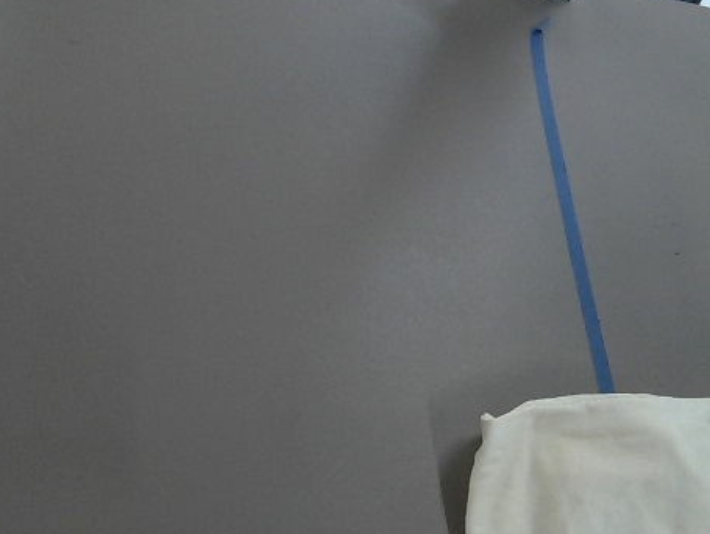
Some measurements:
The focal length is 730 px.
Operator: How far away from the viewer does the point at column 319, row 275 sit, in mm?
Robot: 366 mm
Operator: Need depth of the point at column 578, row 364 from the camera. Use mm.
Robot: 388 mm
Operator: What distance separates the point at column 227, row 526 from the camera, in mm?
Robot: 303 mm
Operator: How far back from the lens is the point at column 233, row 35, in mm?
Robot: 414 mm
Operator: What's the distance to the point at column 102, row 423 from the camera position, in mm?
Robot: 307 mm
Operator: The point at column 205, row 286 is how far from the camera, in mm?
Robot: 346 mm
